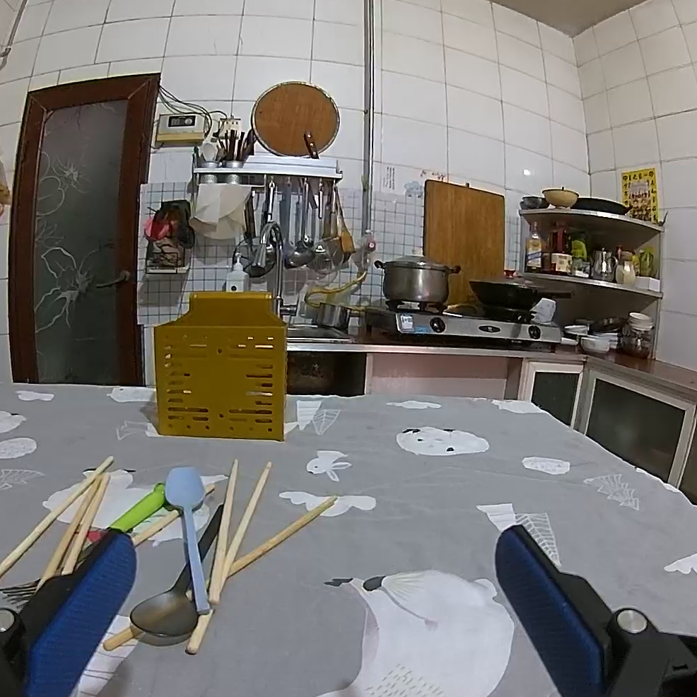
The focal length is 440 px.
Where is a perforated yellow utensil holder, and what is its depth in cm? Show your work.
Pixel: (223, 356)
Edge pixels: (156, 366), (285, 366)
Span in the image = 285 - 156 = 129 px
Real span ~ 15.0 cm
Depth = focal length * real span / span in the image = 440 * 15.0 / 129 = 51.2 cm
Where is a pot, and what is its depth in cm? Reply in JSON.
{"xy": [419, 280], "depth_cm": 145.3}
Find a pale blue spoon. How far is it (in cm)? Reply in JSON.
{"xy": [184, 484], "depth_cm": 34.3}
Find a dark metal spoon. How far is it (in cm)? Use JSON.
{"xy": [168, 615], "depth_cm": 20.5}
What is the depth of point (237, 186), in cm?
150.3
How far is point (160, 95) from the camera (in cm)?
144.4
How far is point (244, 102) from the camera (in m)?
1.519
